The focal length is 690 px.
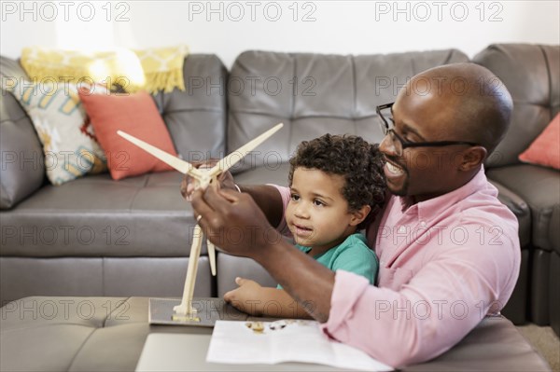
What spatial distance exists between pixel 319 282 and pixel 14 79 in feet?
7.10

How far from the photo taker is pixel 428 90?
3.78 ft

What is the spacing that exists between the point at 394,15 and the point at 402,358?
102 inches

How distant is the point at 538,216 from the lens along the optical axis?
7.75 feet

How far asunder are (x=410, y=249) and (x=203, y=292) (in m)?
1.29

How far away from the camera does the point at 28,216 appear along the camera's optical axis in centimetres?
236

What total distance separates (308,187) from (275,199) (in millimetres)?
140

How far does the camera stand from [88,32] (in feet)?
10.8

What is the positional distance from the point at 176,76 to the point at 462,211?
210 centimetres

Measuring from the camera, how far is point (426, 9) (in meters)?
3.33

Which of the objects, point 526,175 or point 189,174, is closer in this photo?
point 189,174

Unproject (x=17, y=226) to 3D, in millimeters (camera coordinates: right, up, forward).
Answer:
(-899, -137, 2361)

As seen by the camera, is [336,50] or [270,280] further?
[336,50]

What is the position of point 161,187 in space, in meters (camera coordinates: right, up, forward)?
(-0.44, -0.01, 2.57)

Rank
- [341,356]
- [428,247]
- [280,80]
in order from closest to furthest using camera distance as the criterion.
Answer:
[341,356]
[428,247]
[280,80]

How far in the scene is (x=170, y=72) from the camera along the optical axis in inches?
121

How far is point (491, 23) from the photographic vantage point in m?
3.35

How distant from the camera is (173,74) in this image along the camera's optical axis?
3.07 m

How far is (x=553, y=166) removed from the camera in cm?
272

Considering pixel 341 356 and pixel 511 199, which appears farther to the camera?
pixel 511 199

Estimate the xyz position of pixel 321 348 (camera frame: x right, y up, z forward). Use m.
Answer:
(0.06, -0.24, 1.03)

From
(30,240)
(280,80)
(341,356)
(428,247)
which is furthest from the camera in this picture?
(280,80)

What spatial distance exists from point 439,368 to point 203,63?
2.34 m
